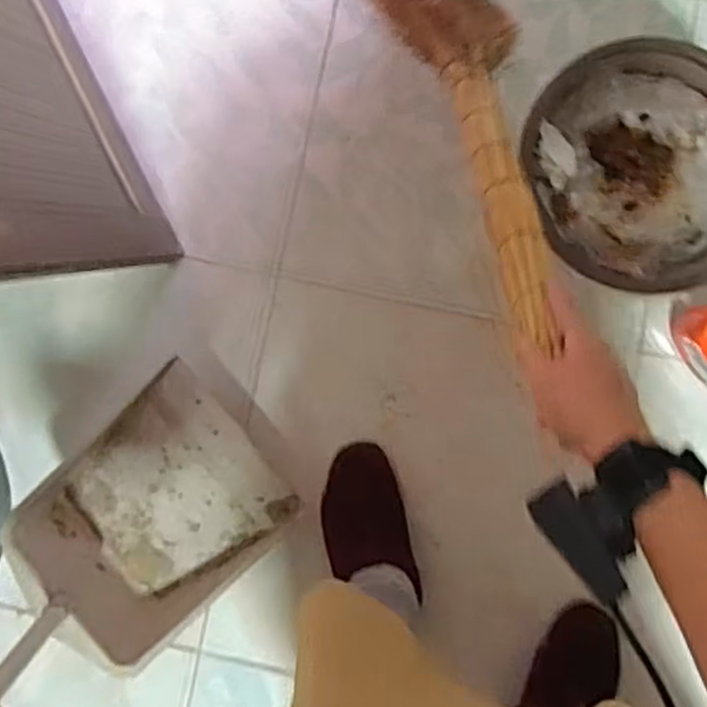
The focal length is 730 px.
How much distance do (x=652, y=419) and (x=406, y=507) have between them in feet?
1.128

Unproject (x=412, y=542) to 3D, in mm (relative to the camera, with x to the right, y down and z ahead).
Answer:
(80, 225, 1015)

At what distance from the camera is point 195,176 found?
100.5 cm

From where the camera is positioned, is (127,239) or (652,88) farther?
(127,239)

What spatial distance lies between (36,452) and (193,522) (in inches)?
10.40

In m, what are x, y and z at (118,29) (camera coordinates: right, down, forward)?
(-0.333, -0.459, 0.967)

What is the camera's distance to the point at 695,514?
41.2 cm

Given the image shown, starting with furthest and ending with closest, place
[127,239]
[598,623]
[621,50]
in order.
1. [598,623]
2. [127,239]
3. [621,50]

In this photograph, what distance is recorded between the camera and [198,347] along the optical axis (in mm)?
1026

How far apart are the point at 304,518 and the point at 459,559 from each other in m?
0.205

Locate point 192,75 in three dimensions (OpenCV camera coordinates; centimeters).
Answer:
(-22.8, -39.6, 98.3)

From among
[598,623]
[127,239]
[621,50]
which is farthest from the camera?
[598,623]

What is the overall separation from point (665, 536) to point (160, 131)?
0.834 m

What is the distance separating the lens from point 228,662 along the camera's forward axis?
110.1 cm

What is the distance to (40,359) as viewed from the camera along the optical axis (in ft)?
3.502

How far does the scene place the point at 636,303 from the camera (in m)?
0.984

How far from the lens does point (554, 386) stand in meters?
0.484

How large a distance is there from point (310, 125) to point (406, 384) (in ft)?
1.246

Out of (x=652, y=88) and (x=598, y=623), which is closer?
(x=652, y=88)

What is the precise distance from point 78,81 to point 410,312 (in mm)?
548

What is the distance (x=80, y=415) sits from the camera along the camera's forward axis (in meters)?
1.093

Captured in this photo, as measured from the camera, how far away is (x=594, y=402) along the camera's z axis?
0.463m

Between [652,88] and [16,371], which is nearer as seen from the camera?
[652,88]
